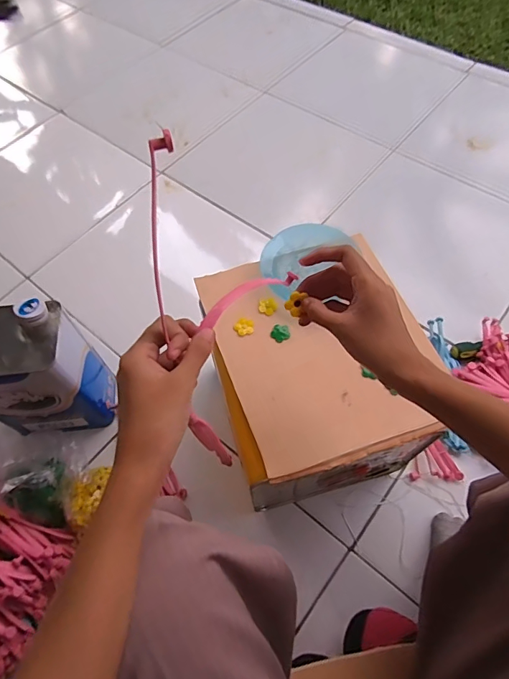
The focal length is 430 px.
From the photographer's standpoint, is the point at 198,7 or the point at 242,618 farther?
the point at 198,7

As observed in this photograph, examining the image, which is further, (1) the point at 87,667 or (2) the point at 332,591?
(2) the point at 332,591

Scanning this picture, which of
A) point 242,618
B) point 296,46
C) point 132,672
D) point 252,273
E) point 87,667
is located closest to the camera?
point 87,667

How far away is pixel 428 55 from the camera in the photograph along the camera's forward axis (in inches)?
47.35

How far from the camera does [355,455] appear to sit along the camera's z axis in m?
0.46

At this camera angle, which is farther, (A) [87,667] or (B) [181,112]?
(B) [181,112]

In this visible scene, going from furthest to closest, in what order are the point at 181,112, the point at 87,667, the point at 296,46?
the point at 296,46
the point at 181,112
the point at 87,667

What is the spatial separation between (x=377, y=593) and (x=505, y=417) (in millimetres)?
416

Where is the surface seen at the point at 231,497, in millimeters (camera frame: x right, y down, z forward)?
(-37, 248, 679)

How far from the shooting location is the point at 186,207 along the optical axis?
97.3 centimetres

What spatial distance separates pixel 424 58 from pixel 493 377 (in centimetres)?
98.5

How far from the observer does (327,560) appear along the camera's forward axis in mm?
622

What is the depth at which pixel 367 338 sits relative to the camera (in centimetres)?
34.0

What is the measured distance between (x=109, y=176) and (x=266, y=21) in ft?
2.41

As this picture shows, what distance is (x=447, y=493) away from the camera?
2.178 ft

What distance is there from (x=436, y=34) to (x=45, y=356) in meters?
1.87

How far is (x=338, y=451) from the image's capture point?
465mm

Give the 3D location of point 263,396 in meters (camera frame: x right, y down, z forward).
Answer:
(0.009, 0.066, 0.498)

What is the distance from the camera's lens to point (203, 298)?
570mm

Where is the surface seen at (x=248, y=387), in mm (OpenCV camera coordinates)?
(-7, 56, 503)

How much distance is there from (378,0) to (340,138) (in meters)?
1.08

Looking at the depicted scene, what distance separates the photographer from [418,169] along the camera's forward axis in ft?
3.37

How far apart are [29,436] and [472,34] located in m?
2.00
